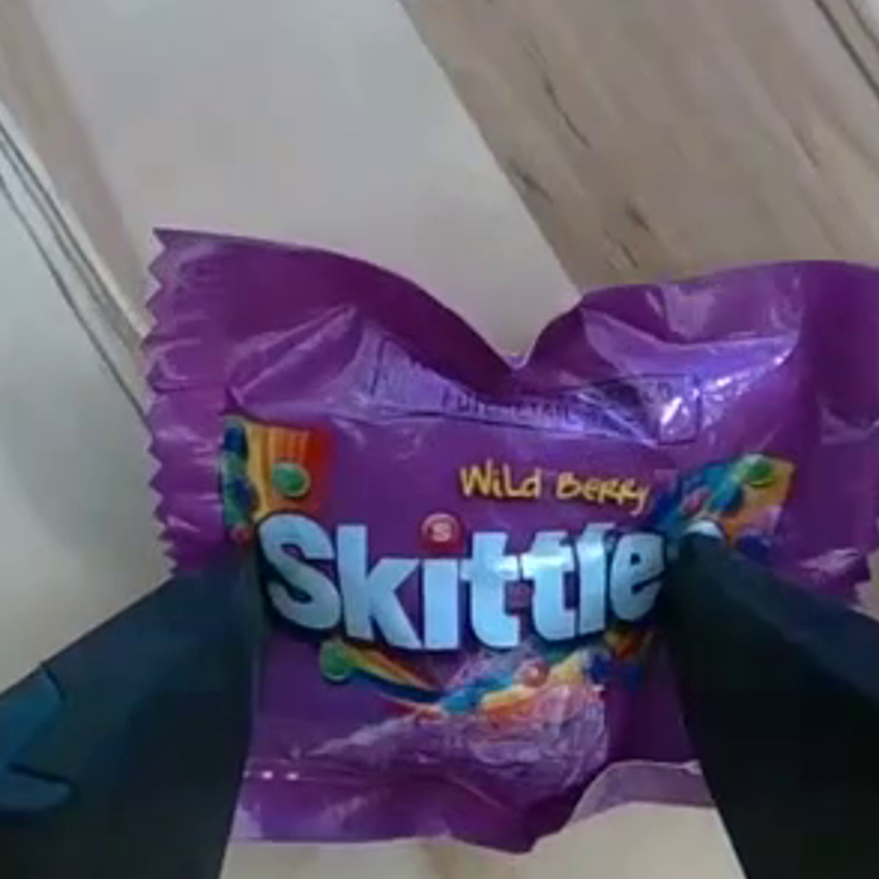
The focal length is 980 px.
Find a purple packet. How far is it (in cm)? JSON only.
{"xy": [464, 491], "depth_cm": 9.2}
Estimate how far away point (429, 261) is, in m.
0.109
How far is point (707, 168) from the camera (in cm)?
10.5
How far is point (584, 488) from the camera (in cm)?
9.3
